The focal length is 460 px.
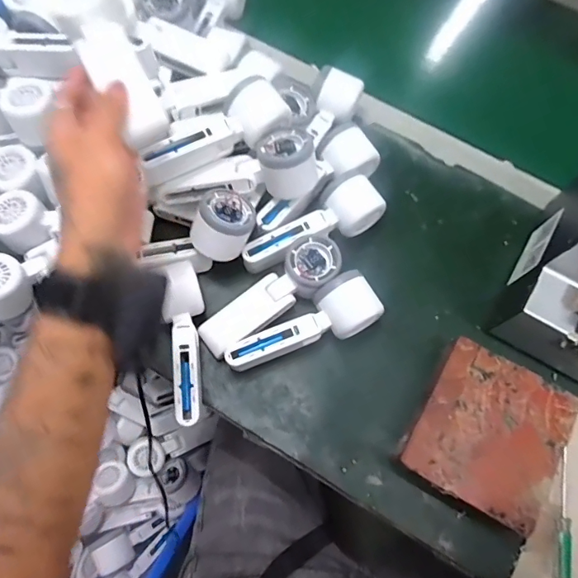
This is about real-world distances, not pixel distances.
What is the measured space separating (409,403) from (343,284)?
149mm

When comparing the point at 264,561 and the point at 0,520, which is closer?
the point at 0,520

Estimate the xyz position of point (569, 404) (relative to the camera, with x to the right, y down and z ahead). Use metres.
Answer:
(0.271, 0.112, 0.455)

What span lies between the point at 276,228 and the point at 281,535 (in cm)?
37.8

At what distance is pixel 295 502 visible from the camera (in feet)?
1.96

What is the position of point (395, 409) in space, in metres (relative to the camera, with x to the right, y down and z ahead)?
(0.114, 0.129, 0.495)

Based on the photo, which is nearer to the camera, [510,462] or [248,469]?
[510,462]

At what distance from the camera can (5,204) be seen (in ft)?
1.56

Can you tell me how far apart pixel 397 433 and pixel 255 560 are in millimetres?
232

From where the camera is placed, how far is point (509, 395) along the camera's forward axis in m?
0.46

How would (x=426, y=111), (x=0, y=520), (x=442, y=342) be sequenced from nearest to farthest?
(x=0, y=520)
(x=442, y=342)
(x=426, y=111)

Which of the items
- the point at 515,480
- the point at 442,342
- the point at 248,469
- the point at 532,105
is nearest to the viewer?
the point at 515,480

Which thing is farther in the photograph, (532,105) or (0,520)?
(532,105)

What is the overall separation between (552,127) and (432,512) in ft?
2.45

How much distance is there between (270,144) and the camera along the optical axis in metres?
0.48

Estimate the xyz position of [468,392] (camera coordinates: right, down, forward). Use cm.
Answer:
(17.4, 10.1, 45.3)

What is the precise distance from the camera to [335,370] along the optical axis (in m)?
0.49

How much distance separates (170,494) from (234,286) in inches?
14.80

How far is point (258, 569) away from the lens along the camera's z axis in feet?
1.73

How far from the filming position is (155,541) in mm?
738

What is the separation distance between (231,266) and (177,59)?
24.5 centimetres

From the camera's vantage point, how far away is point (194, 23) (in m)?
0.58

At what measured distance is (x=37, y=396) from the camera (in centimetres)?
30.8
